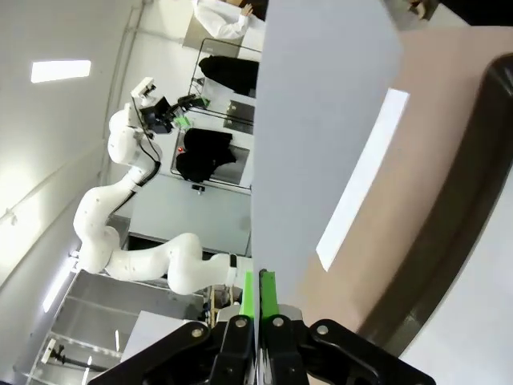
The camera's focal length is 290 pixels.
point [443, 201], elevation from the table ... 2.2 centimetres
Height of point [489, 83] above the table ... 2.3 centimetres
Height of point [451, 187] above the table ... 2.1 centimetres
